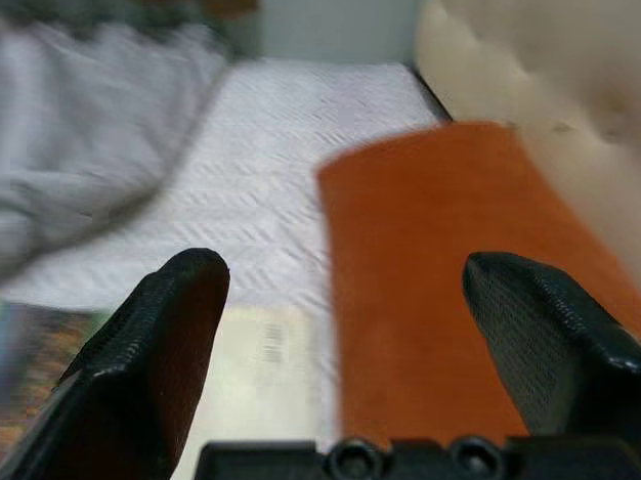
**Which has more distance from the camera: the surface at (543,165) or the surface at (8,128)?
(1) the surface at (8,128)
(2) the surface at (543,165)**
(1) the surface at (8,128)

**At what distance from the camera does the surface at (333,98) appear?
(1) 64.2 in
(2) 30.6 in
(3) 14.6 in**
(2) 30.6 in

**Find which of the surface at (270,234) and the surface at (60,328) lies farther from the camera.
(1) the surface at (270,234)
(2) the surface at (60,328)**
(1) the surface at (270,234)

